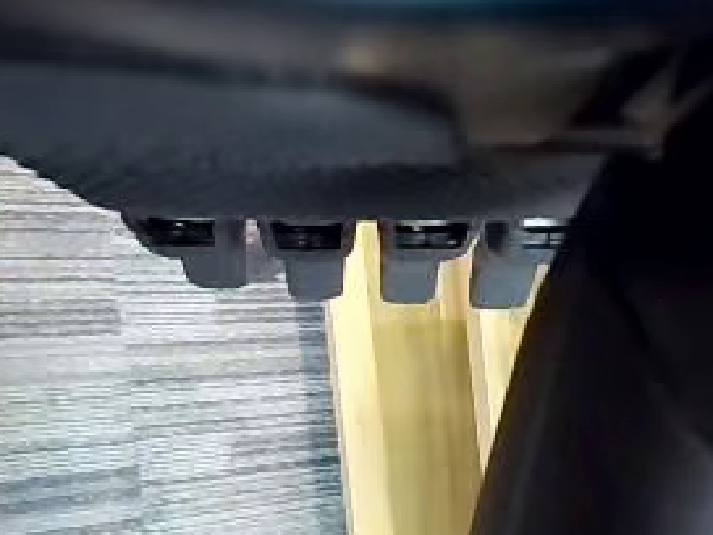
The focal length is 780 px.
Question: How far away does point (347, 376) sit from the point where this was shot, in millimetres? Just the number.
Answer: 522

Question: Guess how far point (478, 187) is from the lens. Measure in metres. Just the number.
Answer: 0.063

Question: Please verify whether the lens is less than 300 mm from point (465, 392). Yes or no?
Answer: No

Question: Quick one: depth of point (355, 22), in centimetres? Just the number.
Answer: 4.8

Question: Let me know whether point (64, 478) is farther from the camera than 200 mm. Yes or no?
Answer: Yes

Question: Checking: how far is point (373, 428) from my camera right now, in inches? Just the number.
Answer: 20.5

